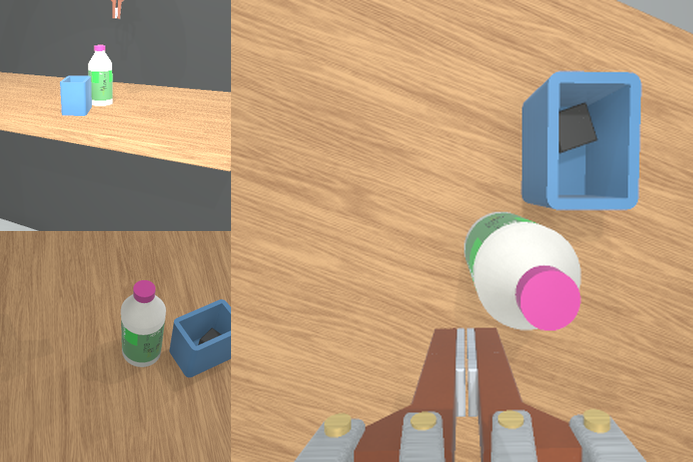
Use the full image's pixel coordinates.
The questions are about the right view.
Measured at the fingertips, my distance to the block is 24 centimetres.
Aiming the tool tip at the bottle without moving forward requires 3 centimetres to the right and 1 centimetre up.
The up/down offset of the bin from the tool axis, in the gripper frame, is 7 centimetres up.
